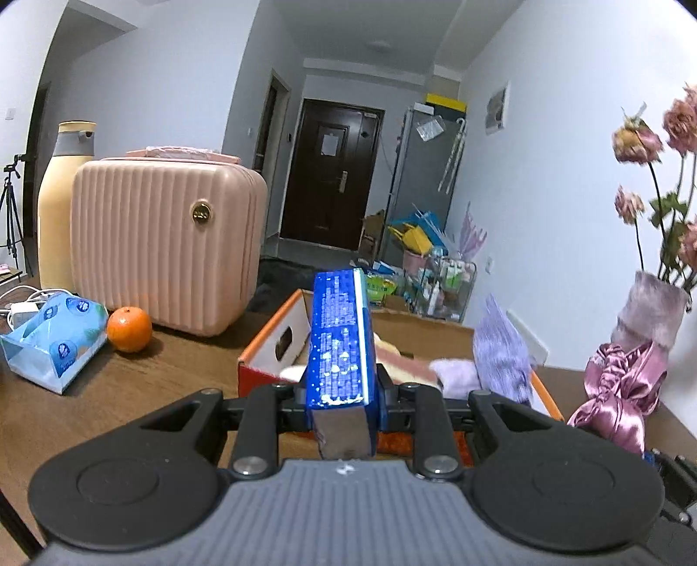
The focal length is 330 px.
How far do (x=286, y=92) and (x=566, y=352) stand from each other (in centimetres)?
399.9

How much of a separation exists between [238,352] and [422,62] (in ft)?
13.582

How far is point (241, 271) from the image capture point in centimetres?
42.8

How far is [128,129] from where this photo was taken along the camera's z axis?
2247mm

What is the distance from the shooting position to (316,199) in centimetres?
464.3

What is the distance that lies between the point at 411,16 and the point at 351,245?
3307 millimetres

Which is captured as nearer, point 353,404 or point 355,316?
point 353,404

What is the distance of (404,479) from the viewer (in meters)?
0.055

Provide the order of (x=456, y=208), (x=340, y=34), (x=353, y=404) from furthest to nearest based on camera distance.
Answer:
1. (x=340, y=34)
2. (x=456, y=208)
3. (x=353, y=404)

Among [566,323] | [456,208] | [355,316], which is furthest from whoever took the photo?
[456,208]

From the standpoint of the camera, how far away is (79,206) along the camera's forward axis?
0.351m

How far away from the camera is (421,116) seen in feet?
8.504

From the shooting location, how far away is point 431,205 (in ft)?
9.356

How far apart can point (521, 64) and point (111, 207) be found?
2.152 meters

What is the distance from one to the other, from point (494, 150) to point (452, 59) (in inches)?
67.42

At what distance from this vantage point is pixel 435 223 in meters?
2.554

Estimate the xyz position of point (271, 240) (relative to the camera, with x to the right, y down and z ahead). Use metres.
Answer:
(-1.082, -0.732, 4.557)

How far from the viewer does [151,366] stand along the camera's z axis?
1.115 ft

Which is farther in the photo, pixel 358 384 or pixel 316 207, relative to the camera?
pixel 316 207

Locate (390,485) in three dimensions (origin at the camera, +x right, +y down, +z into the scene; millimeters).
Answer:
(8, 37, 54)

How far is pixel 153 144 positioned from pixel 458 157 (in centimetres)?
275.7

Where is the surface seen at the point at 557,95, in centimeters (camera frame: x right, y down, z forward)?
(95.9, -89.4, 105.5)

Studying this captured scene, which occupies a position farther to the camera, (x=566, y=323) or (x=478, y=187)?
(x=478, y=187)
